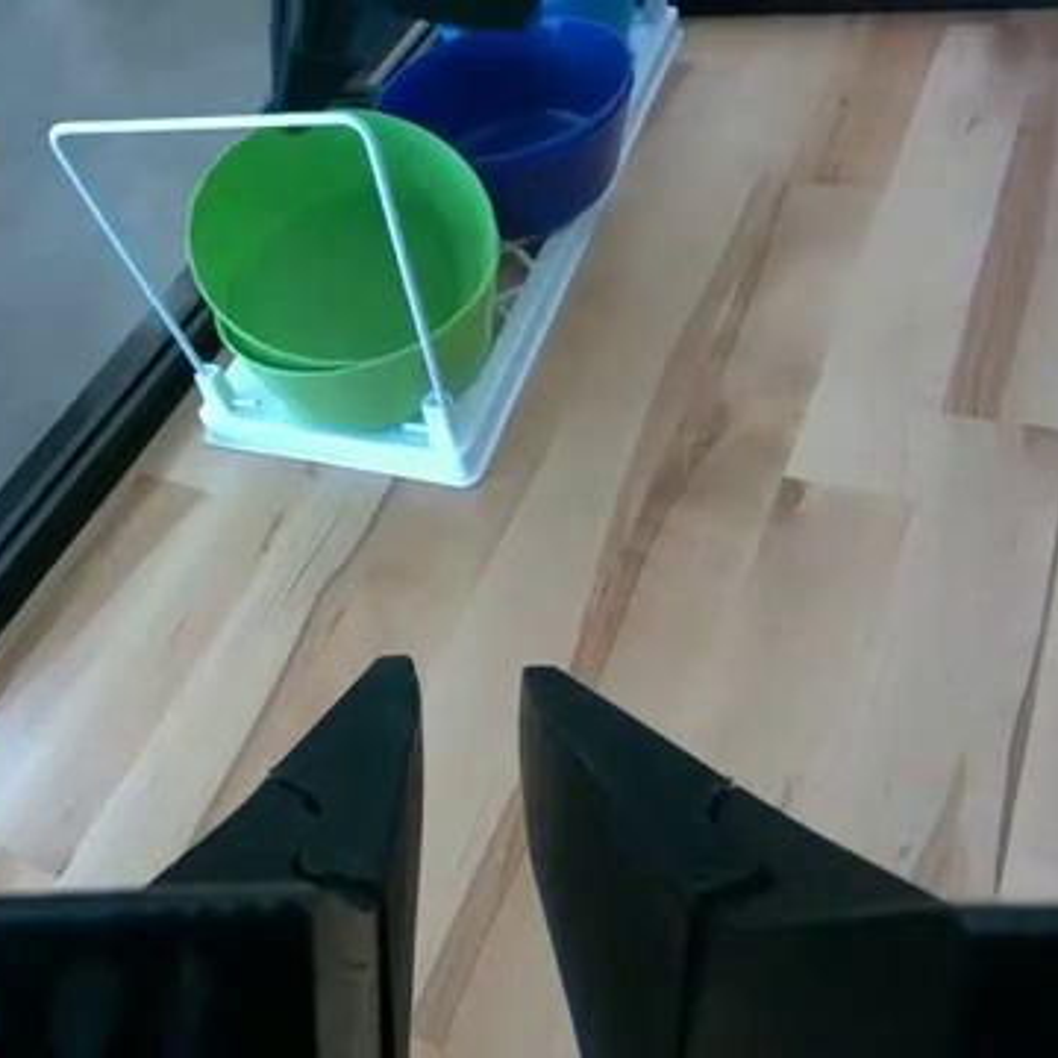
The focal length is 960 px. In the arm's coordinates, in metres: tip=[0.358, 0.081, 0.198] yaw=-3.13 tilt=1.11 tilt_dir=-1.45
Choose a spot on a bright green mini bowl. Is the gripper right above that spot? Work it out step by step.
Bright green mini bowl: at (286, 233)
Spot straight below the gripper: below the image
Gap right in the image ≈ -0.077 m
Gap up in the image ≈ 0.302 m
Image right, in the arm's axes = (cos(yaw), sin(yaw)) = (cos(-3.13), sin(-3.13)) = (-1.000, -0.012)
Image up, in the arm's axes = (-sin(yaw), cos(yaw)) = (0.012, -1.000)
Move = gap right × image right + gap up × image up = -0.077 × (-1.000, -0.012) + 0.302 × (0.012, -1.000) = (0.081, -0.301) m
Goal = tip + move = (0.358, 0.081) + (0.081, -0.301) = (0.439, -0.220) m
Distance to move = √(0.081² + (-0.301)²) = 0.312 m
Lined up (within 0.02 m)? 0.312 ≥ 0.02, so no
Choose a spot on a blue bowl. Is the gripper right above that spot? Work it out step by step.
Blue bowl: at (515, 92)
Spot straight below the gripper: below the image
Gap right in the image ≈ 0.029 m
Gap up in the image ≈ 0.432 m
Image right, in the arm's axes = (cos(yaw), sin(yaw)) = (cos(-3.13), sin(-3.13)) = (-1.000, -0.012)
Image up, in the arm's axes = (-sin(yaw), cos(yaw)) = (0.012, -1.000)
Move = gap right × image right + gap up × image up = 0.029 × (-1.000, -0.012) + 0.432 × (0.012, -1.000) = (-0.024, -0.432) m
Goal = tip + move = (0.358, 0.081) + (-0.024, -0.432) = (0.334, -0.351) m
Distance to move = √((-0.024)² + (-0.432)²) = 0.433 m
Lined up (within 0.02 m)? 0.433 ≥ 0.02, so no
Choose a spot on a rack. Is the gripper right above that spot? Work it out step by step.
Rack: at (430, 451)
Spot straight below the gripper: below the image
Gap right in the image ≈ -0.030 m
Gap up in the image ≈ 0.222 m
Image right, in the arm's axes = (cos(yaw), sin(yaw)) = (cos(-3.13), sin(-3.13)) = (-1.000, -0.012)
Image up, in the arm's axes = (-sin(yaw), cos(yaw)) = (0.012, -1.000)
Move = gap right × image right + gap up × image up = -0.030 × (-1.000, -0.012) + 0.222 × (0.012, -1.000) = (0.033, -0.222) m
Goal = tip + move = (0.358, 0.081) + (0.033, -0.222) = (0.391, -0.141) m
Distance to move = √(0.033² + (-0.222)²) = 0.224 m
Lined up (within 0.02 m)? 0.224 ≥ 0.02, so no
